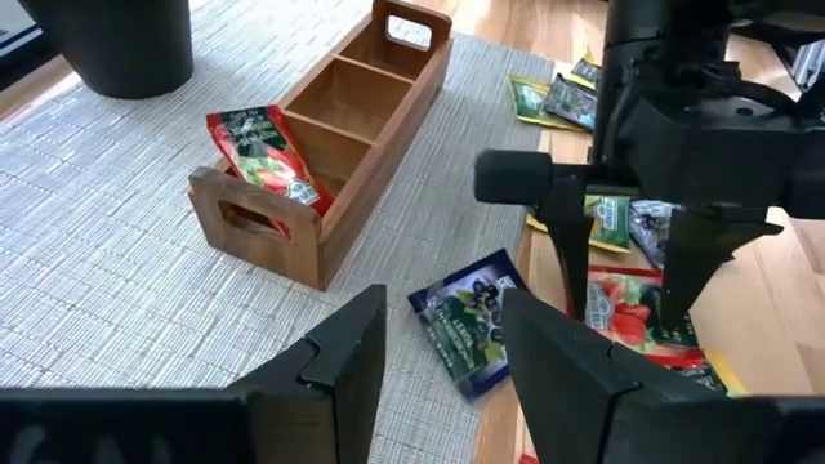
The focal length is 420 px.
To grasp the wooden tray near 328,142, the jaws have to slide left.
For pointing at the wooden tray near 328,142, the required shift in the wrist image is up.
